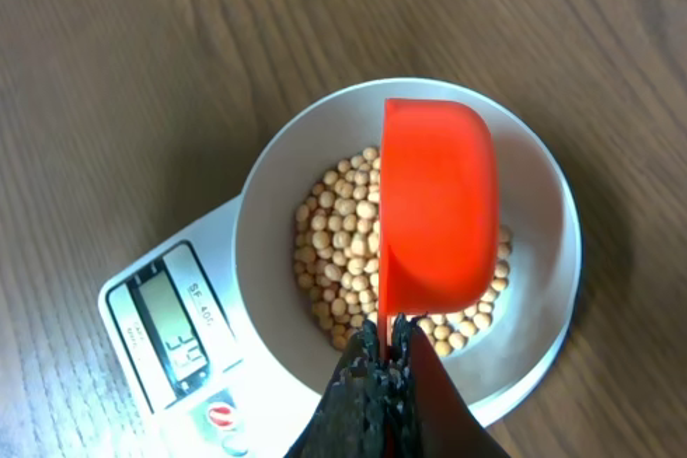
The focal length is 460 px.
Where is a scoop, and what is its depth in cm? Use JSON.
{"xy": [439, 168], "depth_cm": 9.7}
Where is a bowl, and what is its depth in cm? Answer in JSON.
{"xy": [498, 367], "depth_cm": 15.4}
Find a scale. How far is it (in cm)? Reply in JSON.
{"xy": [171, 299], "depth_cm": 22.5}
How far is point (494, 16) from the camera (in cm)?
26.7
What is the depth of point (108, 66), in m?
0.284
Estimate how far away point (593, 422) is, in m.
0.211
